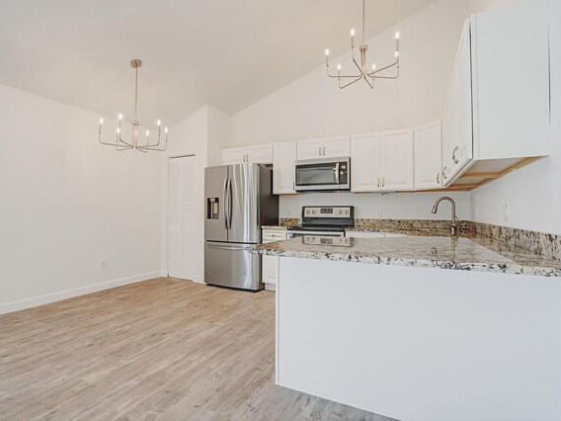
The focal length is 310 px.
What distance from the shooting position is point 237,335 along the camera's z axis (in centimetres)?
281

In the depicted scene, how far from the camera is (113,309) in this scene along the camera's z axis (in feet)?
11.4

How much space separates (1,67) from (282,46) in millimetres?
3132

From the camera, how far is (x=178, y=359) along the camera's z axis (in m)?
2.34

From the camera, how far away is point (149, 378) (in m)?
2.08

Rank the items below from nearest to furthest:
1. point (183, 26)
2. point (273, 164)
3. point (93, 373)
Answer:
point (93, 373) < point (183, 26) < point (273, 164)

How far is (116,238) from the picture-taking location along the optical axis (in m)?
4.59

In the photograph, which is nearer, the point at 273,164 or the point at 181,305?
the point at 181,305

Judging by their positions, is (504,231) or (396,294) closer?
(396,294)

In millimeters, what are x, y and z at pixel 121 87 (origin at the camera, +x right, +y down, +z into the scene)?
(-2063, -1595, 3903)

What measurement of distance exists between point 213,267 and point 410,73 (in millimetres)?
3888

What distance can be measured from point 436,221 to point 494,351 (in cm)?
286

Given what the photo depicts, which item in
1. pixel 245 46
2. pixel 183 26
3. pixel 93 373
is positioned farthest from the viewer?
pixel 245 46

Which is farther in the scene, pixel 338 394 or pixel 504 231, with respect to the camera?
pixel 504 231

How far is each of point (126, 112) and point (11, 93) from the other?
52.4 inches

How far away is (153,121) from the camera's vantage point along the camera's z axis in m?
4.86

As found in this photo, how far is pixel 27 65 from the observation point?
10.2ft

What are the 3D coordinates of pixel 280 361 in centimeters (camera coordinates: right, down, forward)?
(0, 93, 190)

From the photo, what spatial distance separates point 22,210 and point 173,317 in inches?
87.9

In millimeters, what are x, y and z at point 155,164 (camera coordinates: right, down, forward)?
(-2195, -802, 5289)

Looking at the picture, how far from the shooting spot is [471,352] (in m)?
1.46

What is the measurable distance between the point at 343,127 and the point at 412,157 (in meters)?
1.18

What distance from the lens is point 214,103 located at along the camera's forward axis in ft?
16.0
